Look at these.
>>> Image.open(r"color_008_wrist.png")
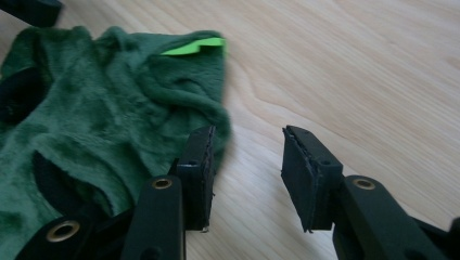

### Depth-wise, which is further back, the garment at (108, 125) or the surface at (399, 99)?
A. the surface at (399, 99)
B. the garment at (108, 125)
A

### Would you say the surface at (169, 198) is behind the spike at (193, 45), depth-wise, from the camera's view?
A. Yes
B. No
B

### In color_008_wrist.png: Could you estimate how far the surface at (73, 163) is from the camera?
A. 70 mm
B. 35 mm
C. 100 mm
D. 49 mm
C

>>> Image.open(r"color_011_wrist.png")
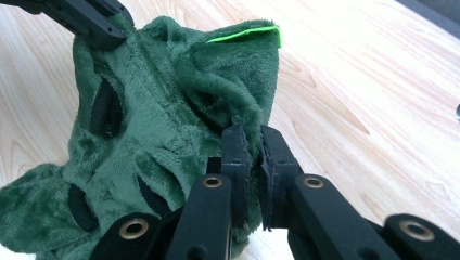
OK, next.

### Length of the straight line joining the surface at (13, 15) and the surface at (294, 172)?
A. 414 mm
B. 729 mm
A

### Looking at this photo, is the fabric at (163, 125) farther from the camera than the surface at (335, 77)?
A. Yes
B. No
B

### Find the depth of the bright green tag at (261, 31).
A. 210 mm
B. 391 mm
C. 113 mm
C

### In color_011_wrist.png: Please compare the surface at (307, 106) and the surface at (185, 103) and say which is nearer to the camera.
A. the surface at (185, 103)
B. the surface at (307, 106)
A

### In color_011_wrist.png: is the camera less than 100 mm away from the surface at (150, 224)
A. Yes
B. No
A

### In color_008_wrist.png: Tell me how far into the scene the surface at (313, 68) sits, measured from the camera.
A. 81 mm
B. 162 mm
B

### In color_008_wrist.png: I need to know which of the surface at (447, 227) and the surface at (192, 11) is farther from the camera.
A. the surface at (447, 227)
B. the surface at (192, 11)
B

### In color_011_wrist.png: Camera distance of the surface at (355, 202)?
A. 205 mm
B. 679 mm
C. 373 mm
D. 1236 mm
A

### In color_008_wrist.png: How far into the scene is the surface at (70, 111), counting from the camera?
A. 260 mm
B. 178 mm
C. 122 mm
C

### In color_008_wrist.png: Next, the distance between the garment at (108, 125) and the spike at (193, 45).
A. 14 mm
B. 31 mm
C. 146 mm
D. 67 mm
D

